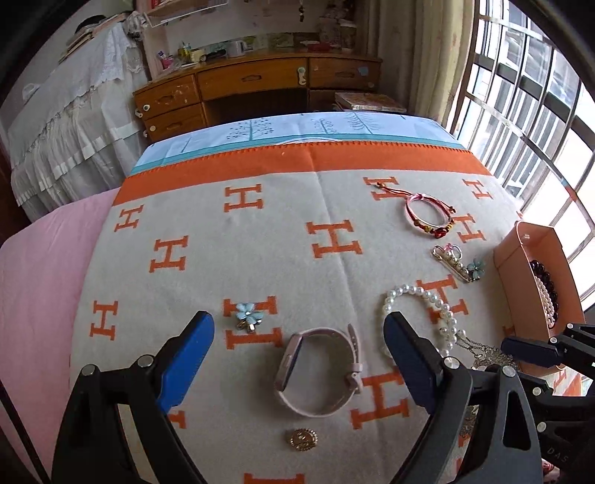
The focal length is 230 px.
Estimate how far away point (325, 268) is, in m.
0.202
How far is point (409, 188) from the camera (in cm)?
26.0
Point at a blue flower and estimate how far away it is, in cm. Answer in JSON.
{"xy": [248, 318], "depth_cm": 16.5}
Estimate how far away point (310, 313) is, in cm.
18.0
